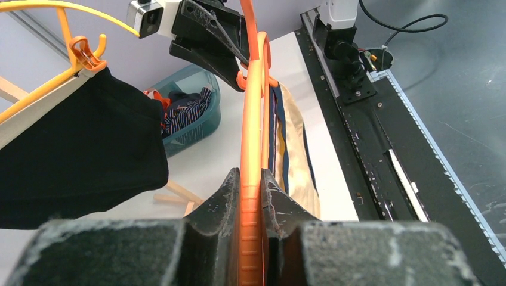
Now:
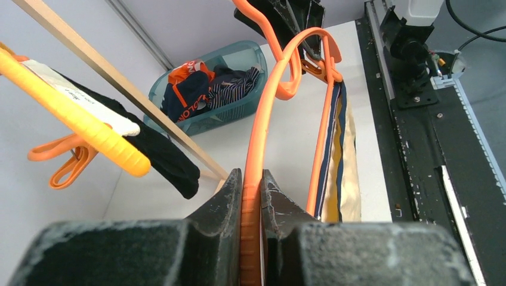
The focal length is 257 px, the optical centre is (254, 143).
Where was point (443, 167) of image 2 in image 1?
[390, 150]
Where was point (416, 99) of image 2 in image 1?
[357, 93]
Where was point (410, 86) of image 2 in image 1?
[351, 83]
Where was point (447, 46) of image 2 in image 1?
[376, 43]
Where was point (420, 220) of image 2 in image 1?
[379, 204]
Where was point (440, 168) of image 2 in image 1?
[388, 152]
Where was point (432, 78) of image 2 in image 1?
[368, 73]
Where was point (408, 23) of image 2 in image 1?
[333, 27]
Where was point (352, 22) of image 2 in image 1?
[292, 33]
